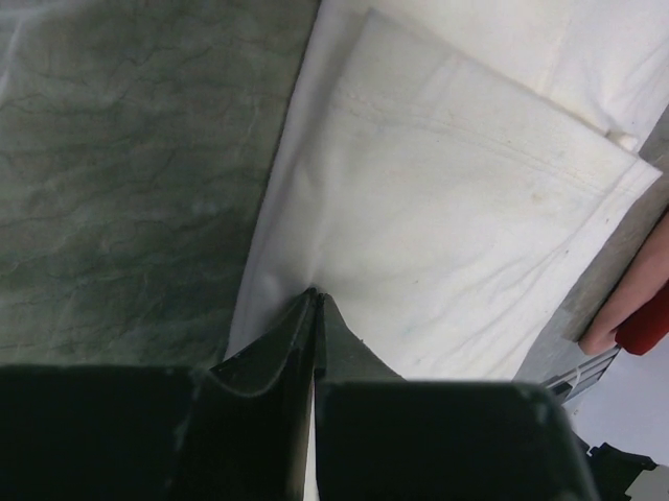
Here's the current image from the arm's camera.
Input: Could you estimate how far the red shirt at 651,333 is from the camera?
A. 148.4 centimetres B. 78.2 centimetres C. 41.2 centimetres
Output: C.
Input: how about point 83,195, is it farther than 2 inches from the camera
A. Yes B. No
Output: A.
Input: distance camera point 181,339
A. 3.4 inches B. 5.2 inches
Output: B.
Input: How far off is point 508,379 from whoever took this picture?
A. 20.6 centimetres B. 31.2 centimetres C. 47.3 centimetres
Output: B.
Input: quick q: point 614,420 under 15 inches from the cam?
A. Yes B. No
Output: B.
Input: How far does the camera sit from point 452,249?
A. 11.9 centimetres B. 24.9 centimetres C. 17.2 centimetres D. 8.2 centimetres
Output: C.
